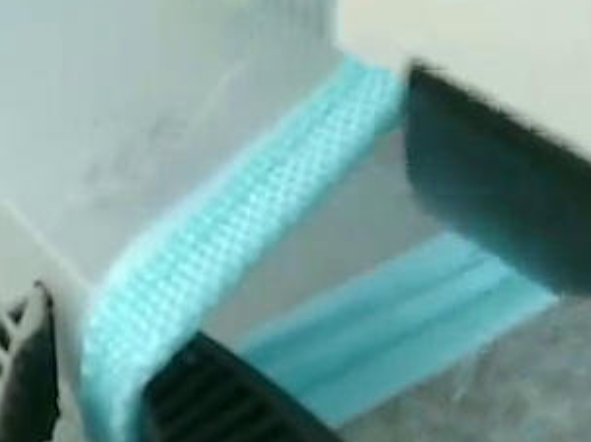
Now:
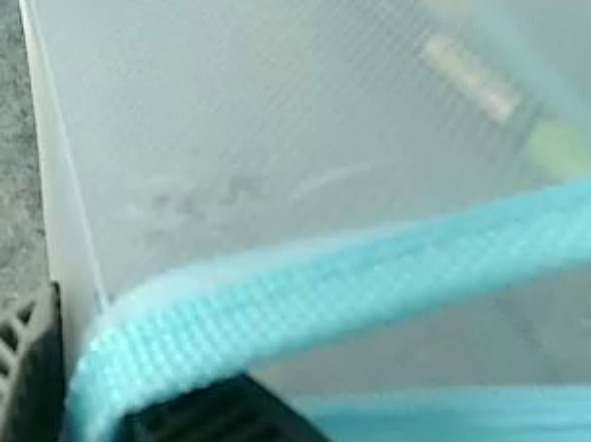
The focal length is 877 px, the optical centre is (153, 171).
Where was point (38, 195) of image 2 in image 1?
out of view
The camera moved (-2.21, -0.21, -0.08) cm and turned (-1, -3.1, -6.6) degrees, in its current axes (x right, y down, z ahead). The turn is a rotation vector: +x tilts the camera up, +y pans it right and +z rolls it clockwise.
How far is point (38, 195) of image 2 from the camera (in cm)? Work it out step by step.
Match in image 1: out of view, so can't triangulate
Depth by eye ≈ 20.5 cm
